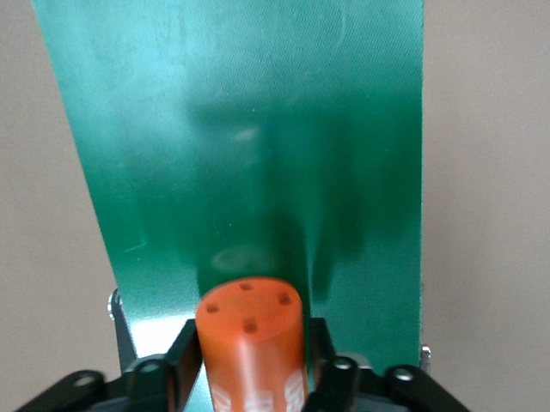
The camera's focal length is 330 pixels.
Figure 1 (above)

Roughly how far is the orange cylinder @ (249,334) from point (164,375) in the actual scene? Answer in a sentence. distance from the orange cylinder @ (249,334) to point (164,375) is roughly 0.032 metres
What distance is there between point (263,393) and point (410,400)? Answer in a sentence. Point (263,393) and point (410,400) sit about 0.057 metres from each other.
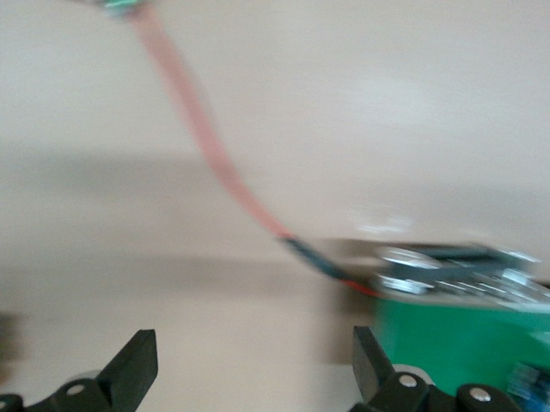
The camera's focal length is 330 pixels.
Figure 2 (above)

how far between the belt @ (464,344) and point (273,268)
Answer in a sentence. Point (273,268) lies at a distance from the belt @ (464,344) of about 0.144 metres.
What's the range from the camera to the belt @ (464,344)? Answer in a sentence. Measured from the camera, the belt @ (464,344) is 0.222 metres away.
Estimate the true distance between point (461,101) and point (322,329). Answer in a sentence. The distance from point (461,101) to point (322,329) is 0.214 metres.
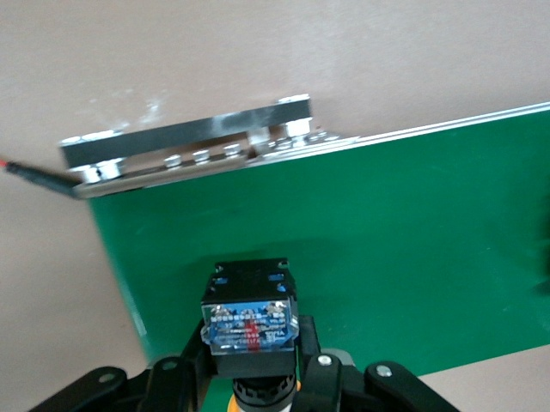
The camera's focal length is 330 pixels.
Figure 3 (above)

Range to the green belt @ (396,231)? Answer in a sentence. The green belt @ (396,231) has a depth from the camera of 0.177 metres.
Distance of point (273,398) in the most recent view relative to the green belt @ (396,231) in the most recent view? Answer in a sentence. The distance separating the green belt @ (396,231) in the most recent view and point (273,398) in the most recent view is roughly 0.101 metres.
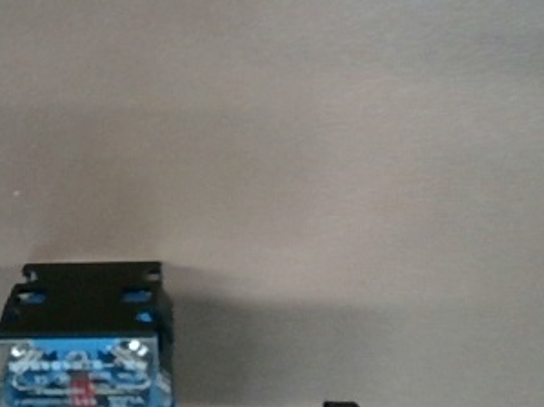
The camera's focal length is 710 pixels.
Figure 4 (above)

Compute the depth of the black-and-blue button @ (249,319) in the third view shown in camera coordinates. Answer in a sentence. The z-distance from the camera to the black-and-blue button @ (249,319) in the third view shown is 0.121 metres.
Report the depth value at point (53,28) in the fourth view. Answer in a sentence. Measured from the camera, point (53,28) in the fourth view is 0.133 metres away.
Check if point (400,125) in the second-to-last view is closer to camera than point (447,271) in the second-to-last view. No
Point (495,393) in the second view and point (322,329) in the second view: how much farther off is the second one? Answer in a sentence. Along the optical axis, point (322,329) in the second view is offset behind point (495,393) in the second view by 0.192 metres.
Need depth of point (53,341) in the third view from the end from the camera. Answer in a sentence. Point (53,341) in the third view from the end appears at a camera distance of 0.270 metres.
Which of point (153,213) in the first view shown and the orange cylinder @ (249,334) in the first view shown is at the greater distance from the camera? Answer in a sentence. Out of point (153,213) in the first view shown and the orange cylinder @ (249,334) in the first view shown, the one further from the camera is point (153,213) in the first view shown.
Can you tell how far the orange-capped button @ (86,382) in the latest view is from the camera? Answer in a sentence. The orange-capped button @ (86,382) in the latest view is at a depth of 0.140 metres.
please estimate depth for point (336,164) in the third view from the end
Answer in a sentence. The camera is separated from point (336,164) in the third view from the end by 0.255 metres.
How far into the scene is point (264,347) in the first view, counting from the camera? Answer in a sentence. Along the camera's viewing axis, point (264,347) in the first view is 0.124 metres out.
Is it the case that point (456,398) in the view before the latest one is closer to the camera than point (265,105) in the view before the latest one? No
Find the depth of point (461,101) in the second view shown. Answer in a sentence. The z-distance from the camera to point (461,101) in the second view shown is 0.251 metres.
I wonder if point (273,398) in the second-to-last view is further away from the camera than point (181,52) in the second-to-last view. No
